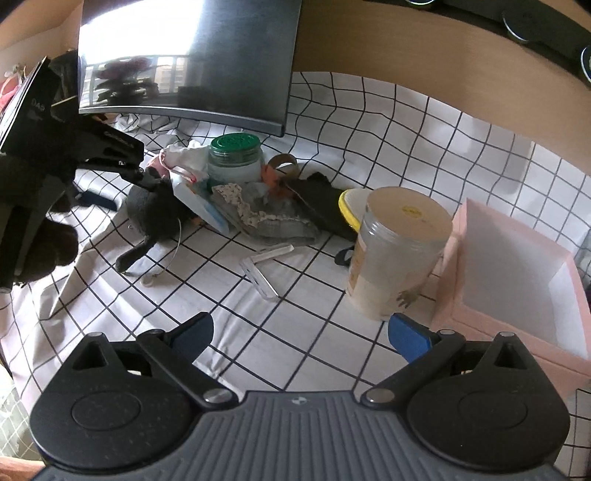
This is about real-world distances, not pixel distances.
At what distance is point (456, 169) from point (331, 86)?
22.2 cm

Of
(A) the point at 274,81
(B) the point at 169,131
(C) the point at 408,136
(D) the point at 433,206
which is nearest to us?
(D) the point at 433,206

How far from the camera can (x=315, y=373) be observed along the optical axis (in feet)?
0.667

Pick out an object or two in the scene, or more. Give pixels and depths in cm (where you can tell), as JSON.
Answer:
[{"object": "black cloth", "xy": [321, 204], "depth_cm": 32.9}, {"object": "monitor", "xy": [188, 59], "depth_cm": 34.0}, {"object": "lace-trimmed grey fabric", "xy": [266, 218]}, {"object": "dark toy", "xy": [155, 211], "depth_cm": 26.5}, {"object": "tall plastic jar", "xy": [395, 252], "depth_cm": 19.2}, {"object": "green-lidded jar", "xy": [235, 159], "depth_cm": 32.8}]

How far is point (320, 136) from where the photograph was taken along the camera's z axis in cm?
39.7

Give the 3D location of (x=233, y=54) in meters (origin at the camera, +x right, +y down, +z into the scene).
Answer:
(-0.089, -0.266, 0.304)

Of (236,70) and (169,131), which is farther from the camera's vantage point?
(169,131)

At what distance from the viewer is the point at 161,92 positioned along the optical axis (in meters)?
0.405

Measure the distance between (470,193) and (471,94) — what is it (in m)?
0.151

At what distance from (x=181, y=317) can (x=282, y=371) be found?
4.10 inches

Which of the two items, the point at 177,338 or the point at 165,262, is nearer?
the point at 177,338

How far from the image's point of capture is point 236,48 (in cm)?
29.8

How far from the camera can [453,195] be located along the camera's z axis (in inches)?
14.22

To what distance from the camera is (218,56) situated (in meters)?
0.316

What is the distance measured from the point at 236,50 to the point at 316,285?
322 mm

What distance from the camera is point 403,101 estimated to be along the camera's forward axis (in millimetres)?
321

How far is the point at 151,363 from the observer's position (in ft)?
0.217

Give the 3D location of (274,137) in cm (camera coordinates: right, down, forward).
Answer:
(-3.9, -18.4, 43.4)
